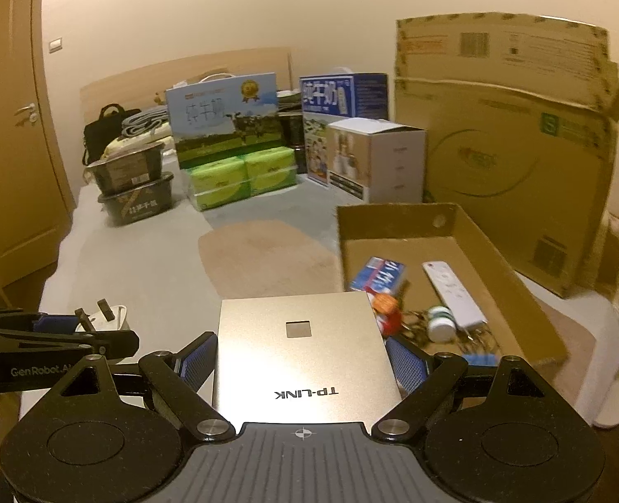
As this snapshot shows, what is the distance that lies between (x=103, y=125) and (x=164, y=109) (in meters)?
0.43

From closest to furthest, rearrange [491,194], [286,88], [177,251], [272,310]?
[272,310]
[491,194]
[177,251]
[286,88]

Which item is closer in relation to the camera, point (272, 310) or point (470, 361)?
point (272, 310)

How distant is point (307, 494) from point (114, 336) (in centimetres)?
15.8

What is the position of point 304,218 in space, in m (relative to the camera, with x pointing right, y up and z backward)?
(-0.010, 0.064, -0.602)

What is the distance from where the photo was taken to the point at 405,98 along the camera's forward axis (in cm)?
50.1

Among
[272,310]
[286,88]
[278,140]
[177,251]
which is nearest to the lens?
[272,310]

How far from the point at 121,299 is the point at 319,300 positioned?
40.1 centimetres

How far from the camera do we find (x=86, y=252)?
22.06 inches

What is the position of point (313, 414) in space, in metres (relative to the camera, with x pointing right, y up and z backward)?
(0.002, -0.060, -0.103)

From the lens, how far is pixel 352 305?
0.15 meters

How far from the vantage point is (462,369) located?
8.0 centimetres

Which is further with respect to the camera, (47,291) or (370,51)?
(370,51)

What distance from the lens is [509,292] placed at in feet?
1.05

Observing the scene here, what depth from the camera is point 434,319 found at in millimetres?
311

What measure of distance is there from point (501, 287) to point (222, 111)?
26.01 inches

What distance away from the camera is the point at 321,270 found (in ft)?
1.48

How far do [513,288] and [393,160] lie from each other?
0.27 m

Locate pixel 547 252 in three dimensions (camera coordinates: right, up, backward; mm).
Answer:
(345, 3, -351)

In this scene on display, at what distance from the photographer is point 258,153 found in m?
0.72

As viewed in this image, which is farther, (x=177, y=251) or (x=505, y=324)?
(x=177, y=251)

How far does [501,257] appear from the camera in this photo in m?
0.34

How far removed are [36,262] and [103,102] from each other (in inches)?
42.90
